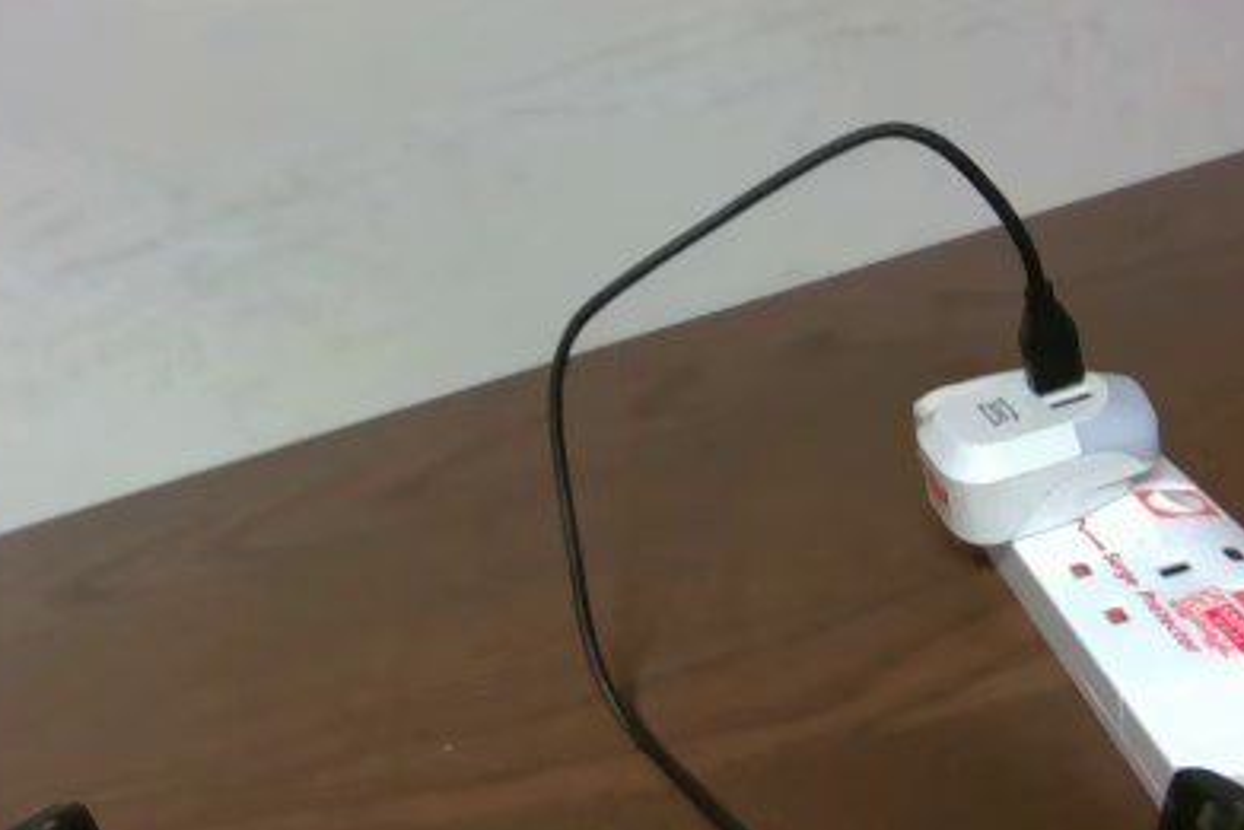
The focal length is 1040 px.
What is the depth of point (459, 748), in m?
0.359
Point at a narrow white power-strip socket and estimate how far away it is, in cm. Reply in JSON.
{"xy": [1232, 682], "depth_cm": 25.6}
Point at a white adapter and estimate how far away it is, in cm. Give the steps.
Position in the image: (1029, 453)
Edges: (928, 476), (1153, 420)
Size in pixels = √((1153 − 928)² + (476 − 420)²) = 232 px
Actual size ≈ 7.0 cm
Depth = focal length × actual size / size in pixels = 1040 × 7.0 / 232 = 31.4 cm
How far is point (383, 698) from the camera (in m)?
0.396
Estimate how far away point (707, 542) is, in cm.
41.5
